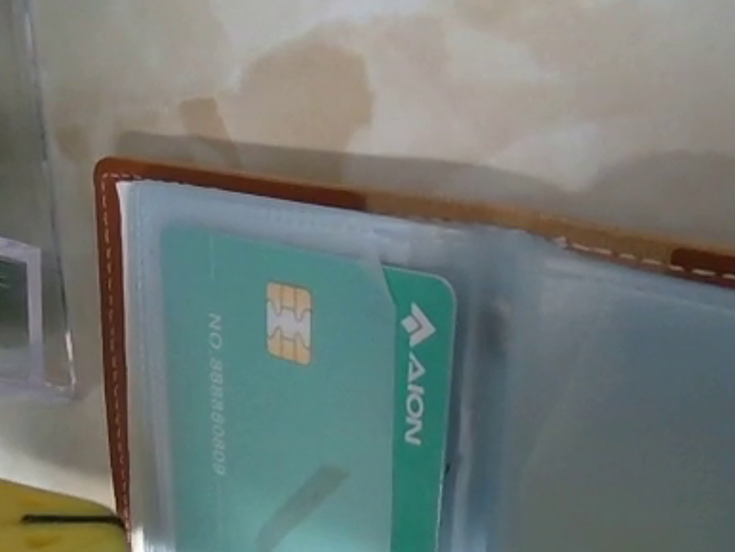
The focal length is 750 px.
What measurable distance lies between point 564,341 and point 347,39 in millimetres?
53

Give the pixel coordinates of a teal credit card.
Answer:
(303,406)

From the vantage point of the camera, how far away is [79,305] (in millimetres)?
157

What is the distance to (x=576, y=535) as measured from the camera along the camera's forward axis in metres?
0.087

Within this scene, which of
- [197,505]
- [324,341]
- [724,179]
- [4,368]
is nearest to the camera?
[724,179]

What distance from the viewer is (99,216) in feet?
0.478

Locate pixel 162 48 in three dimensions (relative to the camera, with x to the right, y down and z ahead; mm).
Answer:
(-34, -38, 130)

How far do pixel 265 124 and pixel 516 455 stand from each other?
6.4cm

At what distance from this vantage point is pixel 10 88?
0.156 metres

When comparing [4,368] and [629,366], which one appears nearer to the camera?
[629,366]

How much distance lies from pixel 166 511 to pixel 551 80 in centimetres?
9.6

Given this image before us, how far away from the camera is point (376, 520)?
102 mm

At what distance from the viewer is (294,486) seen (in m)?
0.110

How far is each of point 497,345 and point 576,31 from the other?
0.038m

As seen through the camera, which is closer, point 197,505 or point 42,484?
point 197,505

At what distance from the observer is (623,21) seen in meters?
0.085

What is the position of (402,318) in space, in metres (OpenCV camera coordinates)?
(0.005, 0.005, 0.094)

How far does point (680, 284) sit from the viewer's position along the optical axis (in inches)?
3.17
